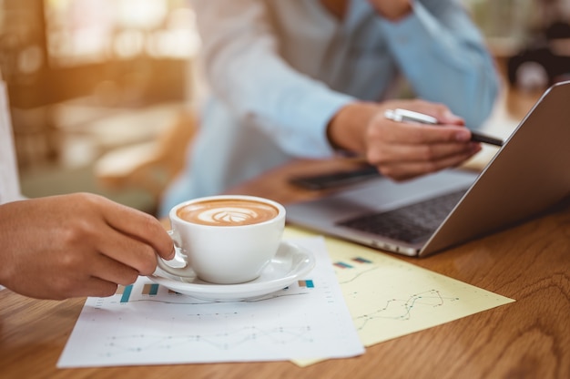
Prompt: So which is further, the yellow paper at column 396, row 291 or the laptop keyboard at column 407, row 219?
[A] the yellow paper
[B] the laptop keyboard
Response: B

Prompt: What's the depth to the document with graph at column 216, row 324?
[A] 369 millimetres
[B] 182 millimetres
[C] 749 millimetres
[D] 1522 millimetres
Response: C

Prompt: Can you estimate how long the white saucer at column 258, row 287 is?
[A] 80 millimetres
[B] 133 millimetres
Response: B

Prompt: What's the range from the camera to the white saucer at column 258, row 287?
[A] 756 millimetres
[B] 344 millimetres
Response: A

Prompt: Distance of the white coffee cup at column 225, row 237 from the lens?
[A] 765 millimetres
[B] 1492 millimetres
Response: A

